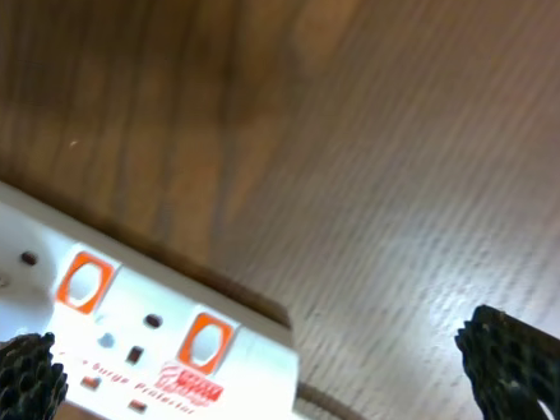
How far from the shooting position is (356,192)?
0.582ft

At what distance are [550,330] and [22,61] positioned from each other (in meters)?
0.256

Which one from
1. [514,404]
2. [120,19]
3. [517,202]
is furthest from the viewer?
[517,202]

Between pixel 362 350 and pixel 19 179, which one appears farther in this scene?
pixel 362 350

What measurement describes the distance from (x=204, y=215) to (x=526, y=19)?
0.146 meters

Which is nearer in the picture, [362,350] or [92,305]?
[92,305]

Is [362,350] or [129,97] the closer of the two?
[129,97]

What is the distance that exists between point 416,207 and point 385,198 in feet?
0.045

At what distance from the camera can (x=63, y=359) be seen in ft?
0.530

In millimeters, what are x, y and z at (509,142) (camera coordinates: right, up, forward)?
(92, 27, 175)

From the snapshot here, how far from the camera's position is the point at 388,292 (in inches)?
7.45

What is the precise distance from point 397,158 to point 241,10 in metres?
0.086

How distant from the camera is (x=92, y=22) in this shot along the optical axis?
15.6 cm

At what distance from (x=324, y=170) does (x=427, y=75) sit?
54mm

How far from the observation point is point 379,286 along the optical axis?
0.188 m

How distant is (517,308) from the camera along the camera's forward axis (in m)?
0.193

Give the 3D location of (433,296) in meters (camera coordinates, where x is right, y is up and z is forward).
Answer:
(0.067, -0.039, 0.191)

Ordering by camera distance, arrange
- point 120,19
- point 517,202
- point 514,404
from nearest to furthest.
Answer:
point 514,404, point 120,19, point 517,202

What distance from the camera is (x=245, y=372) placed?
0.550 feet

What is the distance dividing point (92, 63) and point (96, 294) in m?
0.093

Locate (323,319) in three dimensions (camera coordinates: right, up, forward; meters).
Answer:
(0.019, -0.050, 0.191)

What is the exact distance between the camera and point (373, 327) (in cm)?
19.3

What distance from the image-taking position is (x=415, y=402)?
0.204m
